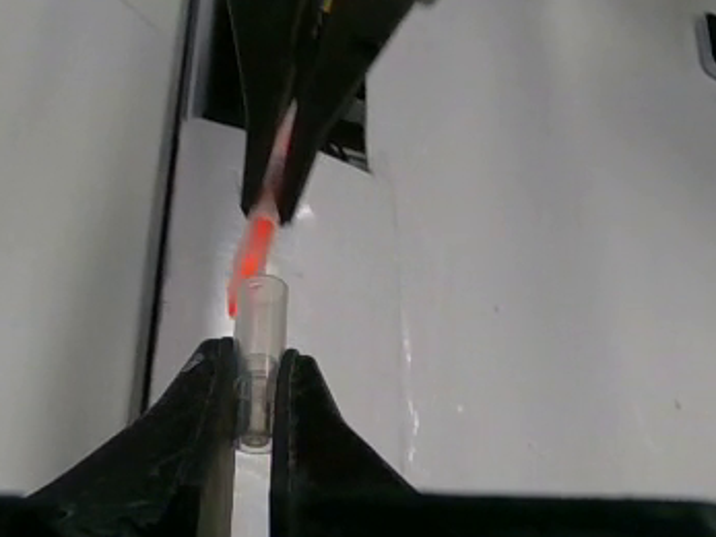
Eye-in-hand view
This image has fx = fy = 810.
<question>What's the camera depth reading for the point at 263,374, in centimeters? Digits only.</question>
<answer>14.1</answer>
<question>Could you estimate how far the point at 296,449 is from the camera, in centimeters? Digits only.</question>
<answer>9.4</answer>
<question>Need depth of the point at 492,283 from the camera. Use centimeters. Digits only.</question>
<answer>55.5</answer>
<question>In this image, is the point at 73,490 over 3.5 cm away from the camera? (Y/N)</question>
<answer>Y</answer>
